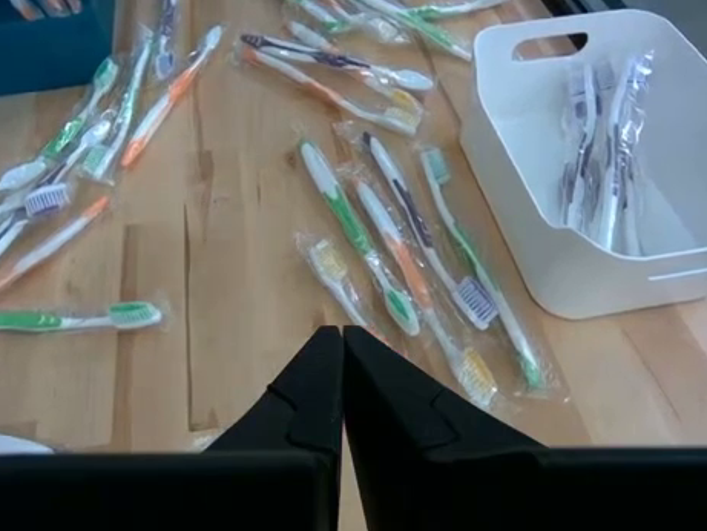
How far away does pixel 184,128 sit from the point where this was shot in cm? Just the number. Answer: 39.8
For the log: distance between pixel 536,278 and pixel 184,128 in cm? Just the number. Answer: 28.8
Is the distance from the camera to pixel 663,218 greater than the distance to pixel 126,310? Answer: Yes
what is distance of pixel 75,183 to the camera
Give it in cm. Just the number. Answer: 36.0
